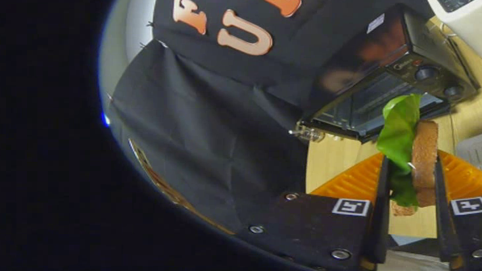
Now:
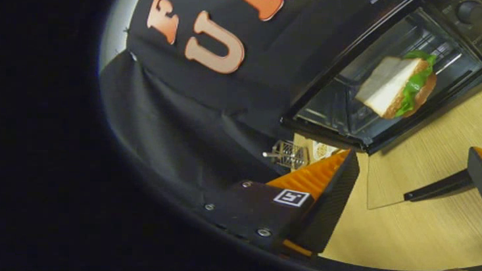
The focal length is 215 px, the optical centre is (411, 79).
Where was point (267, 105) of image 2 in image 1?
[295, 79]
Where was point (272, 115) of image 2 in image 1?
[298, 88]
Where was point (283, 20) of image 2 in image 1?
[303, 16]
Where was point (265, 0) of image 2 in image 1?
[284, 0]
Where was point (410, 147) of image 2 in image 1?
hidden
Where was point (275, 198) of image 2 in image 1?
on the gripper
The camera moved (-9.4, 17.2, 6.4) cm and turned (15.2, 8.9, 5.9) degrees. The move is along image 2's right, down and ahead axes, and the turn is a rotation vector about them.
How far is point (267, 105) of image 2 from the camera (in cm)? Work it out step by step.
In image 1: (295, 79)
Lens distortion: too large to triangulate
Estimated depth ≈ 71.9 cm
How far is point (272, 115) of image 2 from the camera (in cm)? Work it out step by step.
In image 1: (298, 88)
Lens distortion: too large to triangulate
Estimated depth ≈ 75.0 cm
